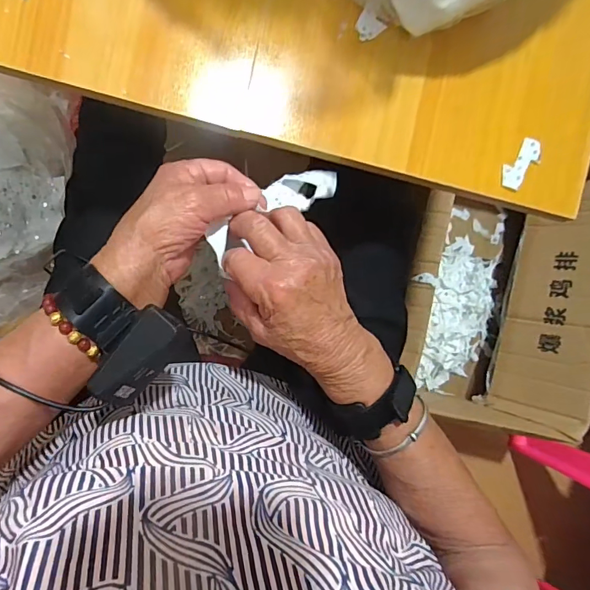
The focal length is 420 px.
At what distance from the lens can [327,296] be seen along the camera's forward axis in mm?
308

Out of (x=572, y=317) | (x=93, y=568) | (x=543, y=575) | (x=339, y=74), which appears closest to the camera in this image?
(x=93, y=568)

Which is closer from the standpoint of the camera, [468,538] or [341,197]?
[468,538]

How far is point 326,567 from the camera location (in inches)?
7.97

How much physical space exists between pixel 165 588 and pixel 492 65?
437 mm

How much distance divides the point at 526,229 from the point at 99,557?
0.88 metres

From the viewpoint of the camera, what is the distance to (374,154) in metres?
0.36

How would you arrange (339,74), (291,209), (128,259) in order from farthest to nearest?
(339,74), (291,209), (128,259)

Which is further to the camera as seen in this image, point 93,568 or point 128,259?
point 128,259

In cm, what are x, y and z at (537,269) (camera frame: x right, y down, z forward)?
(42.7, -4.1, 83.3)

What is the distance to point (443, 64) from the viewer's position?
1.237 ft

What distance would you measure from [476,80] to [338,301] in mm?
223

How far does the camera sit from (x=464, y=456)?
3.209 feet

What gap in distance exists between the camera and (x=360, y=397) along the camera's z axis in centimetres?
31.8

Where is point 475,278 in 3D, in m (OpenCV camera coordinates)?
(0.351, -0.027, 0.907)

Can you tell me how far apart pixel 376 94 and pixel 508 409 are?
65.5 centimetres

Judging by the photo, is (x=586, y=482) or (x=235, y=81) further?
(x=586, y=482)

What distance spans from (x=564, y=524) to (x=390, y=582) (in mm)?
870

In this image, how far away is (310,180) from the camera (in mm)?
369

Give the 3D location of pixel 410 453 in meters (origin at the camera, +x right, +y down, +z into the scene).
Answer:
(0.086, 0.123, 0.332)

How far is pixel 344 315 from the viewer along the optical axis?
12.53 inches

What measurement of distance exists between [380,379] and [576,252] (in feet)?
2.10

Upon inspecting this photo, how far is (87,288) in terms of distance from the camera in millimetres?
259
